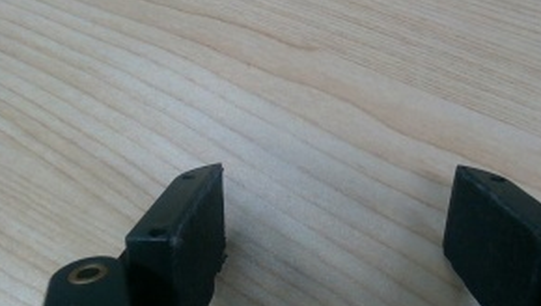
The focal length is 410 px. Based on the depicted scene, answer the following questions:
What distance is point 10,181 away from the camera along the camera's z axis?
123 mm

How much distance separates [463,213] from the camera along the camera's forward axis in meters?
0.083

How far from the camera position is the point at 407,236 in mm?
107

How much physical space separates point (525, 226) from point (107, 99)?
0.125 m

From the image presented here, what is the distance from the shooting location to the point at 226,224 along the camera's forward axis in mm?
112

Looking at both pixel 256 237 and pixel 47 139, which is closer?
pixel 256 237

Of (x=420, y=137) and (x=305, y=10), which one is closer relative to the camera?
(x=420, y=137)

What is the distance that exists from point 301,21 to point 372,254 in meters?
0.093

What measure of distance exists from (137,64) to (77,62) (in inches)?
0.84

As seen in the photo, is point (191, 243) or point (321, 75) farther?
point (321, 75)

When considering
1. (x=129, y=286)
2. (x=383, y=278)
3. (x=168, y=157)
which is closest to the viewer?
(x=129, y=286)

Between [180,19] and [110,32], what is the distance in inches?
1.01

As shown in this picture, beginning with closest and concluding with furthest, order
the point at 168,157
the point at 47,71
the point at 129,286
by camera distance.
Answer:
the point at 129,286 → the point at 168,157 → the point at 47,71

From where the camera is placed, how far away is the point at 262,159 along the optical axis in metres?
0.123

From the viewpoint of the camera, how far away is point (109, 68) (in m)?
0.146

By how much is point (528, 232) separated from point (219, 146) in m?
0.087

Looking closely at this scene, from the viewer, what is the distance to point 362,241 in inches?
4.21

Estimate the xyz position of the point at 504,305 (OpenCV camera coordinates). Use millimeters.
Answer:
(42, 27, 69)

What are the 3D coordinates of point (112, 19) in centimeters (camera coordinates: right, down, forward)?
(-5.9, -5.0, 16.0)

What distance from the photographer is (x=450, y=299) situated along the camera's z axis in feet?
0.319

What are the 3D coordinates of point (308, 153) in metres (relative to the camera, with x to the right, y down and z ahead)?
(0.012, 0.000, 0.123)

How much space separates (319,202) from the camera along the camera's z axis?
0.374 feet

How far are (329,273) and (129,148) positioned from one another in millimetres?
71
